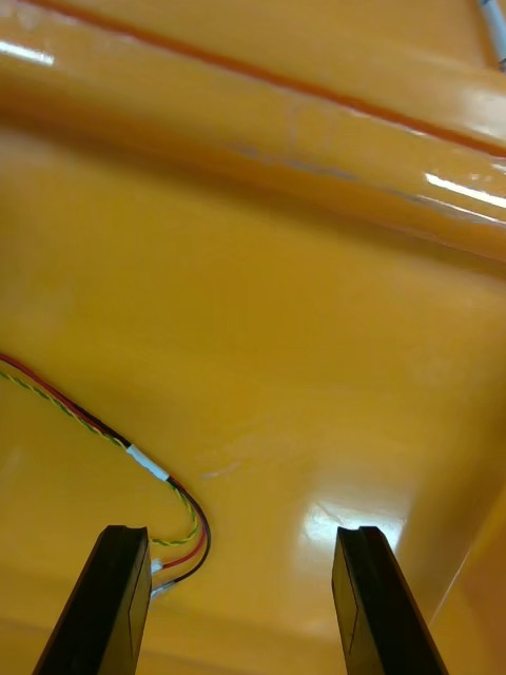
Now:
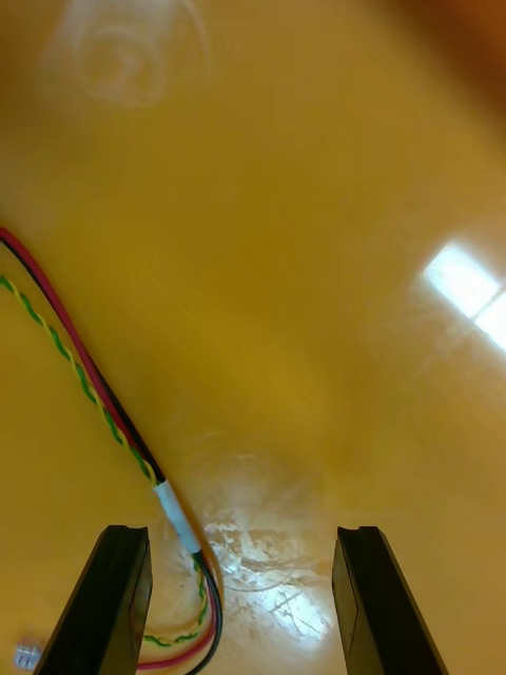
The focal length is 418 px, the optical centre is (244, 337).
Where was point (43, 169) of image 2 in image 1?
out of view
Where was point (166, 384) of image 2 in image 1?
[104, 392]
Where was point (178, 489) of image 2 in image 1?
[144, 448]
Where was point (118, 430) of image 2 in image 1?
[93, 428]
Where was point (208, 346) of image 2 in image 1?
[114, 363]
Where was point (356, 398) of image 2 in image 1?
[204, 358]
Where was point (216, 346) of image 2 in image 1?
[118, 362]
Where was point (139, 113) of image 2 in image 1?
[24, 266]
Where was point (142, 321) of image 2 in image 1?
[76, 364]
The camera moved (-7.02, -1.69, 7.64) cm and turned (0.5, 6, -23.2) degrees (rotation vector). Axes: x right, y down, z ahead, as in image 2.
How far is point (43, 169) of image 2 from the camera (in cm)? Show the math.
In image 1: out of view, so can't triangulate
Depth by eye ≈ 9.8 cm
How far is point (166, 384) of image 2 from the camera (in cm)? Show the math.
In image 1: (104, 392)
Lens distortion: small
Corrected for the turn = (104, 392) rotated by (-0.5, -6, 23.2) degrees = (43, 327)
Shift in x = 43 - 166 = -123 px
Pixels from centre = 43 - 244 = -201 px
Depth = (focal length · move right - pixels from centre · move ahead) / shift = (418 · (-7.02) - (-201) · 7.64) / (-123) = (-2934.36 - (-1535.64)) / (-123) = -1398.72 / (-123) = 11.4 cm
